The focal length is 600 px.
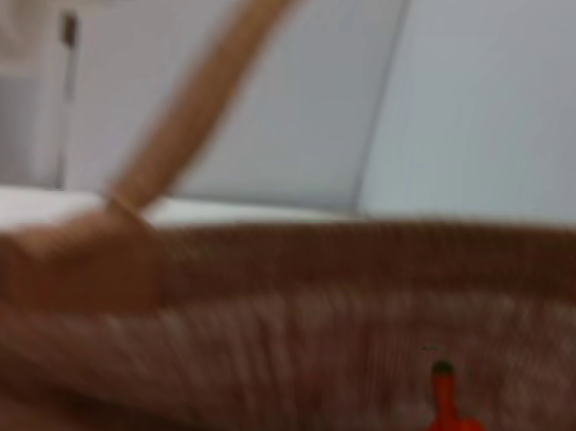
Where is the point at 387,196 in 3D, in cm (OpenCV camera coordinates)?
(15.0, -2.8, 90.1)

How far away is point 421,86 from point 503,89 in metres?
0.181

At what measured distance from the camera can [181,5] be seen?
807mm

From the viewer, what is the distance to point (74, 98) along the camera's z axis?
0.801 meters

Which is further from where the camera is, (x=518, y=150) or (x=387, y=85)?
(x=387, y=85)

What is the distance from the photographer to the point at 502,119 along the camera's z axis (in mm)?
660

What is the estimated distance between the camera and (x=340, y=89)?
92.0 cm

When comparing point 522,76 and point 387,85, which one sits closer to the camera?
point 522,76

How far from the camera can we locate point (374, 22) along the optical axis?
0.900m

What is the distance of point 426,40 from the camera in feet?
2.731

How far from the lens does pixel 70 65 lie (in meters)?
0.787

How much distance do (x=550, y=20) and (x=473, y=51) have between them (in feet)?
0.432

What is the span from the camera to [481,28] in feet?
2.342

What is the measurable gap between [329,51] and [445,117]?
0.734 feet

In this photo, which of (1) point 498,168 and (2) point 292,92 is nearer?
(1) point 498,168

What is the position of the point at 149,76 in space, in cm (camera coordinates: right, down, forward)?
(-18.8, -18.9, 82.3)

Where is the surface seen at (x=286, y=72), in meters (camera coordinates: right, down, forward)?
(-0.003, -0.211, 0.885)

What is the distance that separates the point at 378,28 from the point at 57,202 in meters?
0.522

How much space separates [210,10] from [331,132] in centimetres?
25.7

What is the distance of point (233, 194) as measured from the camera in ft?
3.031
